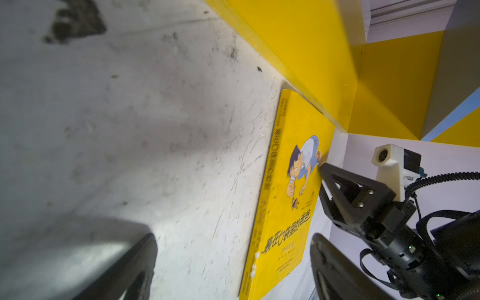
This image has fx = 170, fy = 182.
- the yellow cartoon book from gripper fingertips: 6 inches
